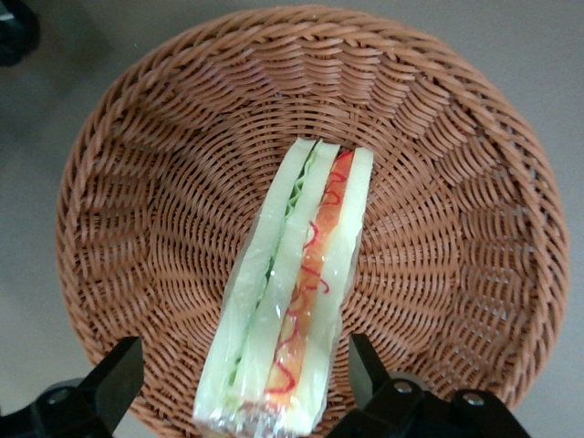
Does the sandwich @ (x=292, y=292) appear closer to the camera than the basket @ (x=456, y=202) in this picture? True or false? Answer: true
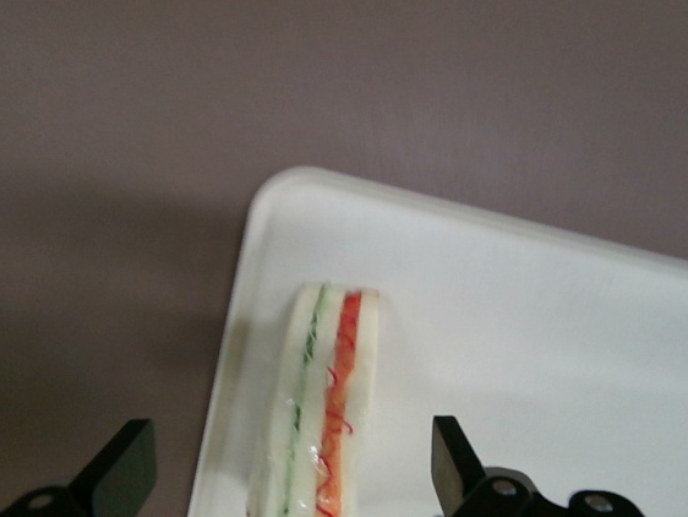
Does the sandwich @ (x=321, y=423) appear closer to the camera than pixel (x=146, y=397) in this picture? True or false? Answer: true
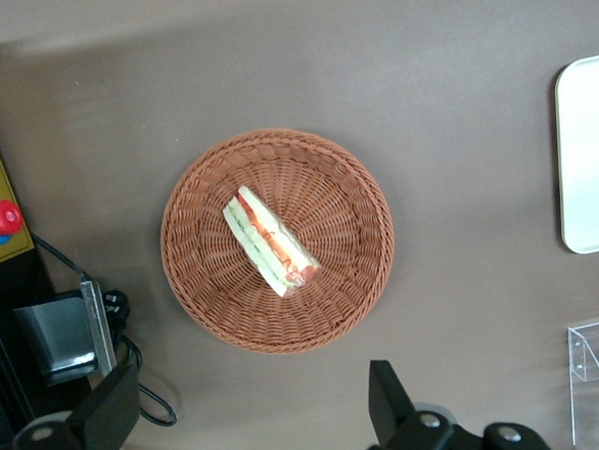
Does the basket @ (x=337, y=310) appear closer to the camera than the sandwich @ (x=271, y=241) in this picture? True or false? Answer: false
